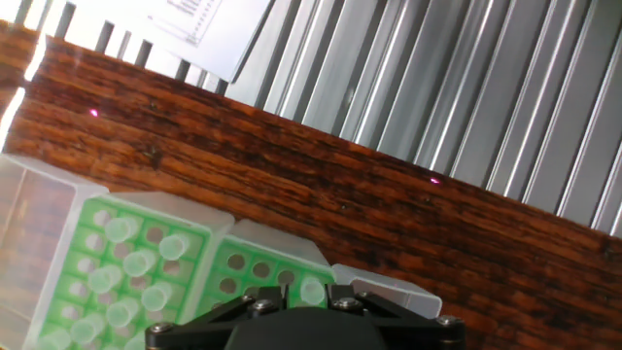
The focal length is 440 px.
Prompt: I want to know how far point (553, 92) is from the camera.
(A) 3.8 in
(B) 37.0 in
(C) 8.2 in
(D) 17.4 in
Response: D

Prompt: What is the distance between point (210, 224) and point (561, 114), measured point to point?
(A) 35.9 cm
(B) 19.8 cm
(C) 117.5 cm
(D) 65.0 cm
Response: A

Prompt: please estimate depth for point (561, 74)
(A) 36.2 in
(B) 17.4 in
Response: B

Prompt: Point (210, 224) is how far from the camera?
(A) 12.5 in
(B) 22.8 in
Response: A

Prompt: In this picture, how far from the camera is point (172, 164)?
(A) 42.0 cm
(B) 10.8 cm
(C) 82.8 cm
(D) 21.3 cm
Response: A

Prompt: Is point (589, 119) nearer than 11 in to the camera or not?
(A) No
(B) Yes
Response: A

